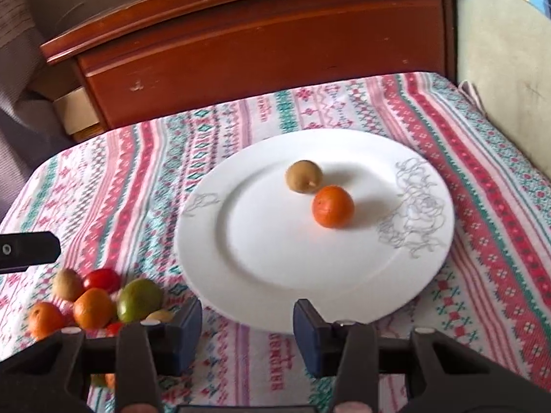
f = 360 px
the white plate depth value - 0.256 metres
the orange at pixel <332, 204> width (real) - 0.029 metres
